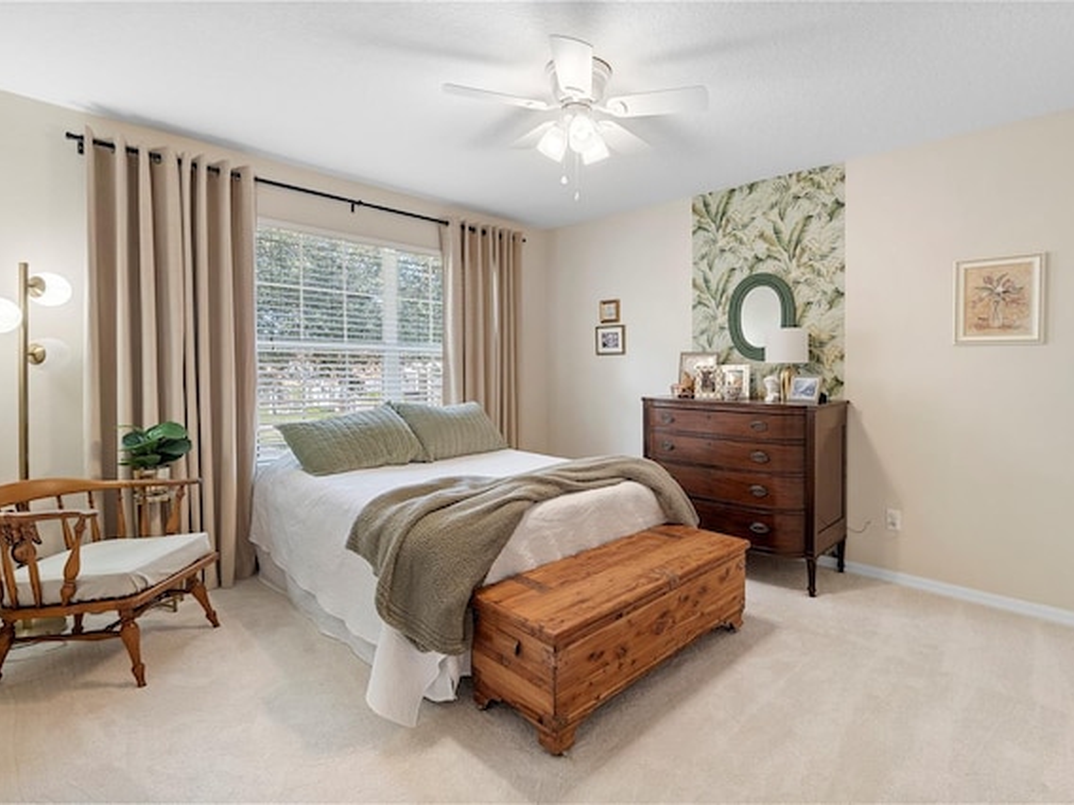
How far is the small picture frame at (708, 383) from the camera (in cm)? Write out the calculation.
Endpoints: (708, 364), (708, 399)
Physical size ≈ 24.4 cm
Size in pixels = 399 - 364 = 35 px
Focal length ≈ 560 px
Depth = focal length · physical size / size in pixels = 560 · 24.4 / 35 = 390.4 cm
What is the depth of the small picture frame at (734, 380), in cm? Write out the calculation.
Endpoints: (735, 363), (735, 400)
Physical size ≈ 24.4 cm
Size in pixels = 400 - 363 = 37 px
Depth = focal length · physical size / size in pixels = 560 · 24.4 / 37 = 369.3 cm
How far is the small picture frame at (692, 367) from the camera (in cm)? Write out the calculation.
Endpoints: (679, 363), (717, 363)
Physical size ≈ 28.7 cm
Size in pixels = 717 - 679 = 38 px
Depth = focal length · physical size / size in pixels = 560 · 28.7 / 38 = 422.9 cm
